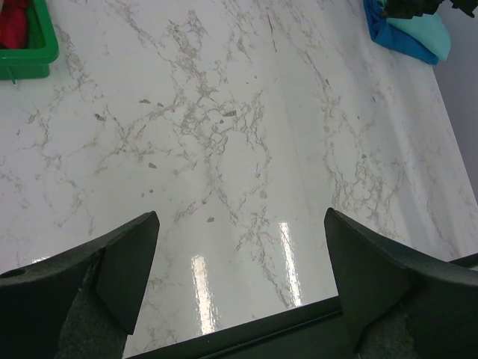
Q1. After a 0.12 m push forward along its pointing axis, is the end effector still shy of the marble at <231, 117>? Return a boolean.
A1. true

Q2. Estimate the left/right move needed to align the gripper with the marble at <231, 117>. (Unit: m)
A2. For the fingers to line up with the marble at <231, 117>, the hand should shift 0.015 m to the left.

